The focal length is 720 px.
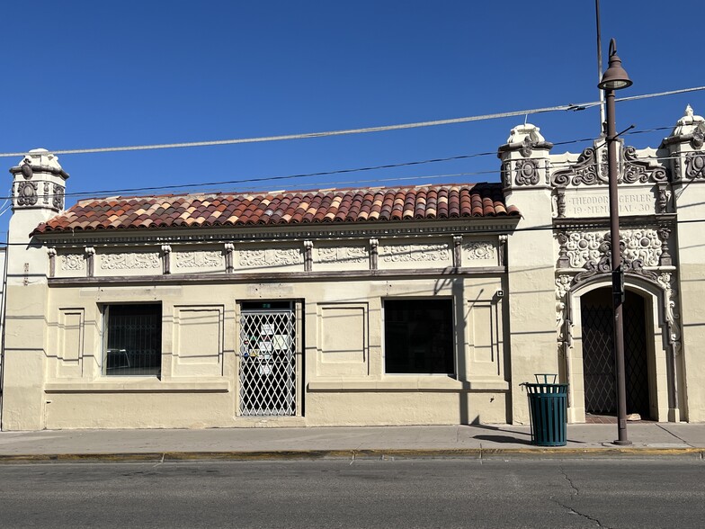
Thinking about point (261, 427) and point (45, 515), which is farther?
point (261, 427)

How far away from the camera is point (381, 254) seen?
1484cm

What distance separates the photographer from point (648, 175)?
14422 mm

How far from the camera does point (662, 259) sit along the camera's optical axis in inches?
560

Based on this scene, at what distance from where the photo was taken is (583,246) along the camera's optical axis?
14453 mm

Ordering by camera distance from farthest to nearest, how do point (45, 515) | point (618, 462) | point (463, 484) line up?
point (618, 462), point (463, 484), point (45, 515)

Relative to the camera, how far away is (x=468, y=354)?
1445cm

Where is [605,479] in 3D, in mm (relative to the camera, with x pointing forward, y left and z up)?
(9117, -3185, -2710)

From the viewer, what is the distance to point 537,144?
14664 mm

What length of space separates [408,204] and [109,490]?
8694 millimetres

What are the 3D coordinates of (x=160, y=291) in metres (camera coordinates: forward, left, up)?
(15.27, 4.05, -0.56)

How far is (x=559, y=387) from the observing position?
11.6 m

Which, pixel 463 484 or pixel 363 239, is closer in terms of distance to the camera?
pixel 463 484

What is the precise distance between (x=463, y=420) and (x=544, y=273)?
3322 millimetres

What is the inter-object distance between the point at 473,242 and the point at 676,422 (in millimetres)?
5184

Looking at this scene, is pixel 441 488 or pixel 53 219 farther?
pixel 53 219

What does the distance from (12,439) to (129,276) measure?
3.87 metres

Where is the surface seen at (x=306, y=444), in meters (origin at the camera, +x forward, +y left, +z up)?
(12.21, 0.78, -3.04)

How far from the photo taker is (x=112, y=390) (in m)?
15.0

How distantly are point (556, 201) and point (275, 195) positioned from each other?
6.29 metres

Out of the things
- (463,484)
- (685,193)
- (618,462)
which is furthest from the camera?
(685,193)

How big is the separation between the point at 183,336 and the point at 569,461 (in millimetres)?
8183

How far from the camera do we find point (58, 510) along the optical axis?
783 cm
